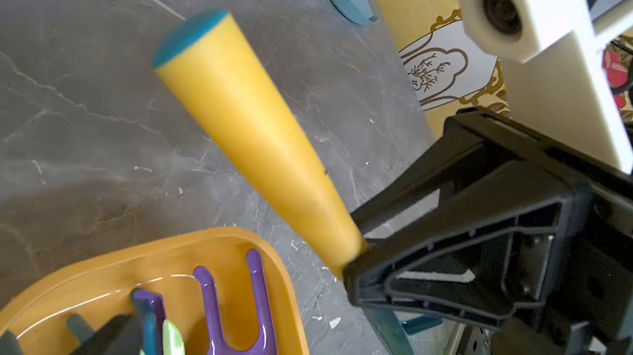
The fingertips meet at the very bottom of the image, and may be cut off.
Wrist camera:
Q1. Given the gripper's current pointing direction, how far ahead of the fingertips is the handle at (252,118)?
A1. 1.0 inches

Q2. The box at (121,261): still ahead of the fingertips after they advance 2 inches in the direction they face?
A2. Yes

Q3. Before approaching the handle at (252,118), how far must I move horizontally and vertically to be lined up?
A3. 0.6 inches to the left, then 1.9 inches up

Q4. Operator check: the box at (121,261) left or right of TCP?
A4. Left

